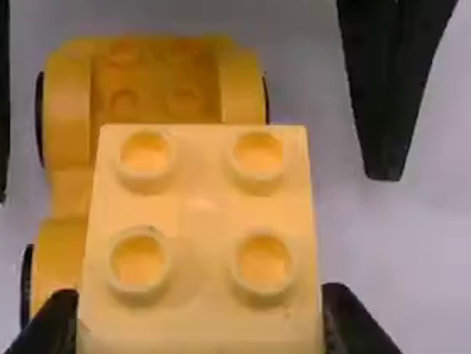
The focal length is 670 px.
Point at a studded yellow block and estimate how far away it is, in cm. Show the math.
Position in the image: (199, 315)
Edge pixels: (80, 303), (319, 303)
Size in pixels = 319 - 80 = 239 px
Physical size ≈ 3.1 cm
Depth = focal length · physical size / size in pixels = 670 · 3.1 / 239 = 8.7 cm
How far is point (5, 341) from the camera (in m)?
0.16
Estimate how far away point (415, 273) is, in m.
0.18
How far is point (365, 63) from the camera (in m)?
0.18
